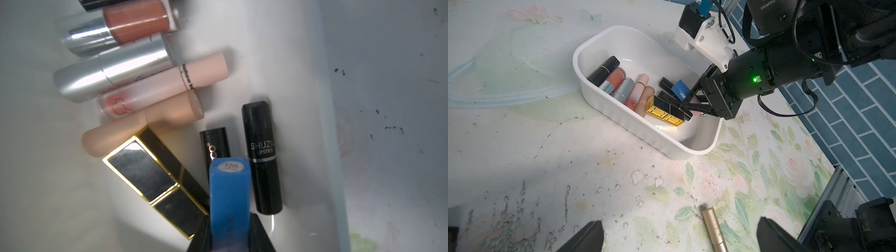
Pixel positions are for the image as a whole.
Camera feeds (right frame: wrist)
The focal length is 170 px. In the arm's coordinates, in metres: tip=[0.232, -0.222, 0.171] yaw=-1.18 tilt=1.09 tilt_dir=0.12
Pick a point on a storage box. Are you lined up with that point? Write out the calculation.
Storage box: at (653, 137)
Going straight down, the gripper lands at: (623, 231)
Gap right in the picture ≈ 0.017 m
Gap up in the picture ≈ 0.118 m
Picture right, in the arm's axes = (cos(yaw), sin(yaw)) = (cos(-1.18), sin(-1.18)) = (0.381, -0.925)
Picture up, in the arm's axes = (-sin(yaw), cos(yaw)) = (0.925, 0.381)
Move = gap right × picture right + gap up × picture up = 0.017 × (0.381, -0.925) + 0.118 × (0.925, 0.381) = (0.116, 0.029) m
Goal = tip + move = (0.232, -0.222) + (0.116, 0.029) = (0.348, -0.193) m
Length of the move = √(0.116² + 0.029²) = 0.120 m
Lined up (within 0.02 m)? 0.120 ≥ 0.02, so no
